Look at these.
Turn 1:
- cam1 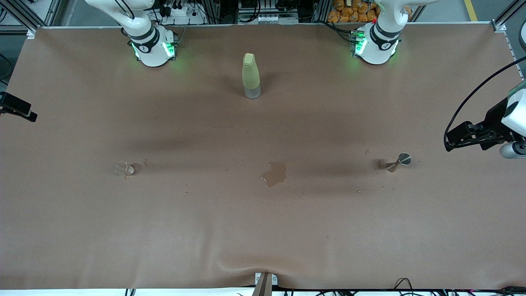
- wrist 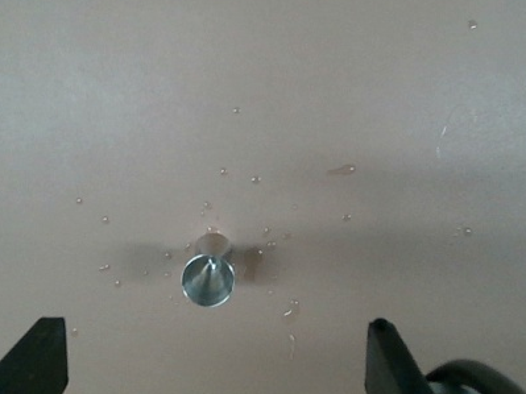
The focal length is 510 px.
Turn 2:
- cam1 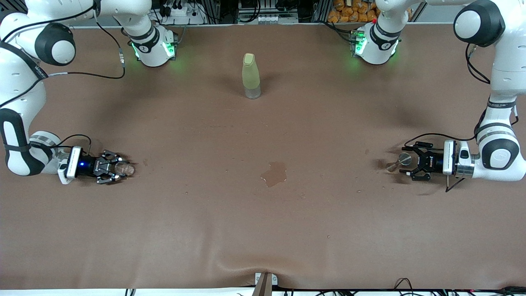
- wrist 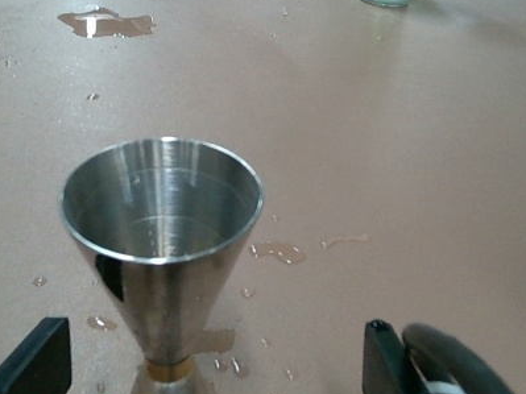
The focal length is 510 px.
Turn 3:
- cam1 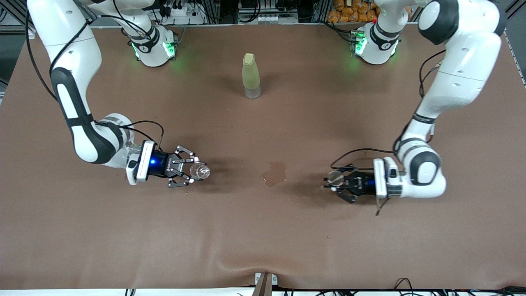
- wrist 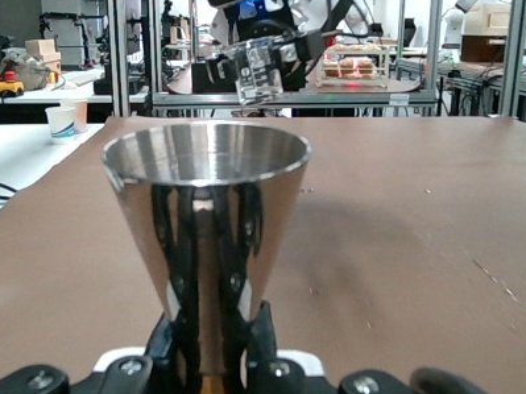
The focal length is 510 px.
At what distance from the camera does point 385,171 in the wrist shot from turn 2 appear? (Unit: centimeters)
36 centimeters

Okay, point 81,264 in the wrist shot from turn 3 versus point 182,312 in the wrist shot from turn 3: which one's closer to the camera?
point 182,312 in the wrist shot from turn 3

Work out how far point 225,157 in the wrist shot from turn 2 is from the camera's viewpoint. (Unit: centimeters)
14 centimeters

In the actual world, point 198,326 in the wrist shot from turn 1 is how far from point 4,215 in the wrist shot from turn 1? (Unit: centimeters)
25 centimeters

